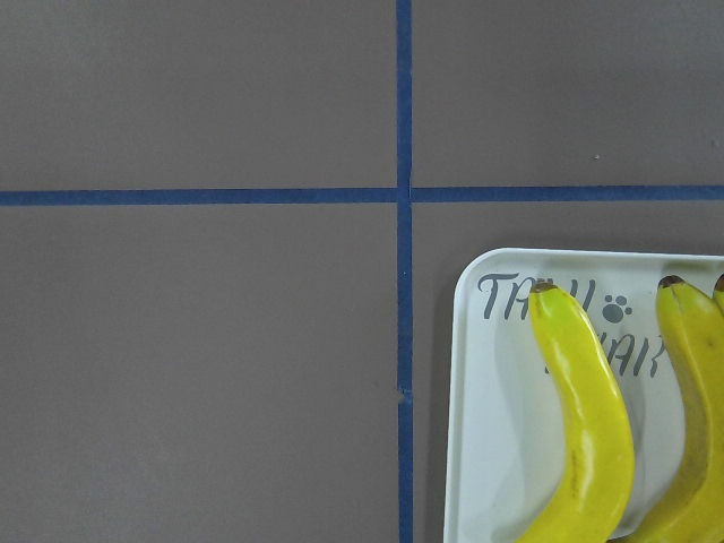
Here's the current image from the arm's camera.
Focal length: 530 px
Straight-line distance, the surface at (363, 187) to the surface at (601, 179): 6.2 inches.
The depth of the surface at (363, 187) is 13.9 inches.
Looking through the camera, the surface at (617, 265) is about 13.9 inches away.
